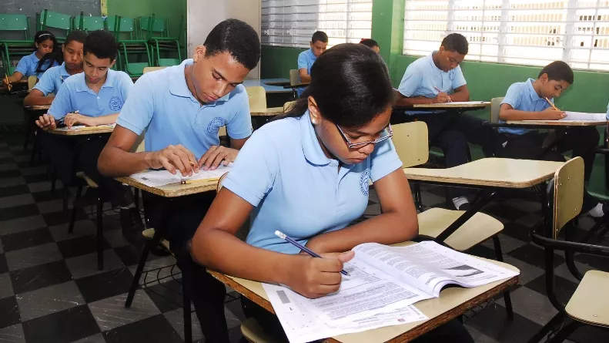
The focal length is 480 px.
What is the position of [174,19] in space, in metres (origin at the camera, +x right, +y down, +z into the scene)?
(-2.22, -2.58, 8.12)

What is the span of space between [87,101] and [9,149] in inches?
120

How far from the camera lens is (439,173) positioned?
2000 mm

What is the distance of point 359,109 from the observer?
3.36ft

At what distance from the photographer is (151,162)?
5.62 ft

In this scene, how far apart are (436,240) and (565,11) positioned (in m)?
3.39

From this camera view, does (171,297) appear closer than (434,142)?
Yes

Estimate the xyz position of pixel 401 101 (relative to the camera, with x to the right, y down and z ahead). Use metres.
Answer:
(0.79, -0.57, 3.89)

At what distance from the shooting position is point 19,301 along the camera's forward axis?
7.34ft

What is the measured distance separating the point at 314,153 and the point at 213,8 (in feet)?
20.6

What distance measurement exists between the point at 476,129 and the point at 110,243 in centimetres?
293

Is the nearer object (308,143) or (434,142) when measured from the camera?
(308,143)

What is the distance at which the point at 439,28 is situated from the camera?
481 centimetres

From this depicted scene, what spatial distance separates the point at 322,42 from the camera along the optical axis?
5.63 meters

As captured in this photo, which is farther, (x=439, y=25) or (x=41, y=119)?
(x=439, y=25)

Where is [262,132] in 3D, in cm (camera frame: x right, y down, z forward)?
(-10, -9, 113)

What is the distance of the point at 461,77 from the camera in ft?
14.0

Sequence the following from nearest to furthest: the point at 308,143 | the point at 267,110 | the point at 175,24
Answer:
the point at 308,143
the point at 267,110
the point at 175,24

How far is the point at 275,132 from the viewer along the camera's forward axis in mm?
1137

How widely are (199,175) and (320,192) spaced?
27.8 inches

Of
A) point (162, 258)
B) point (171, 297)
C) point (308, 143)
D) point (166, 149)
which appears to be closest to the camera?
point (308, 143)

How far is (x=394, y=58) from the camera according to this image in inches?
205

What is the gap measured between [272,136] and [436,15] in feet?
13.8
